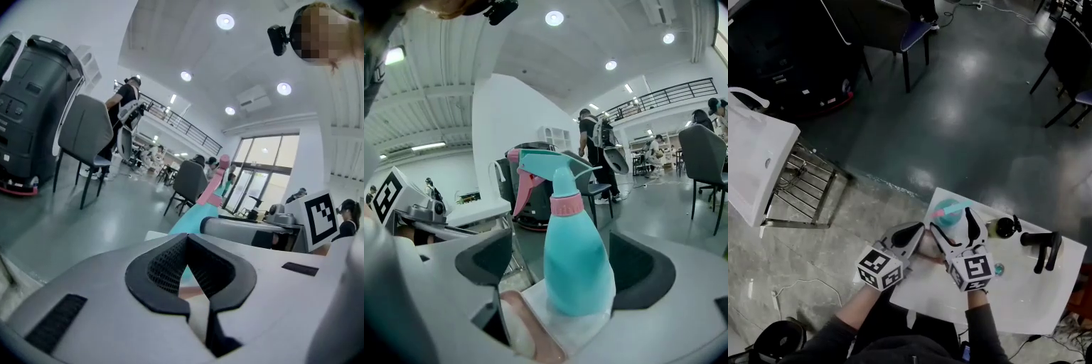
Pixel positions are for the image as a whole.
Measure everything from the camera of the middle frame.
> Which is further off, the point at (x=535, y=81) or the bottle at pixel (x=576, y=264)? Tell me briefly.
The point at (x=535, y=81), I'd say.
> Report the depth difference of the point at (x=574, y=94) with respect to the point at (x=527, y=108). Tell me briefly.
Roughly 295 centimeters farther from the camera.
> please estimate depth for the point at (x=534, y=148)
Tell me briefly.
About 116 centimeters from the camera.
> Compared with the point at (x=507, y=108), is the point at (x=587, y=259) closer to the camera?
Yes
